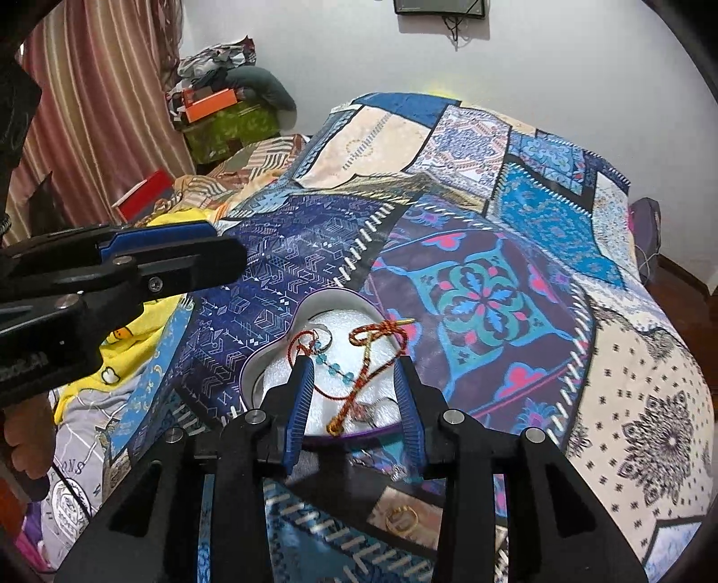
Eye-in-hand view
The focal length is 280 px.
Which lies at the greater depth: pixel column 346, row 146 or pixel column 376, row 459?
Pixel column 346, row 146
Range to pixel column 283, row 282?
Approx. 23.7 cm
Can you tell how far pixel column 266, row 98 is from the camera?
Approx. 126.4 cm
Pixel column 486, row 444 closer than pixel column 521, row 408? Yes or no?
Yes
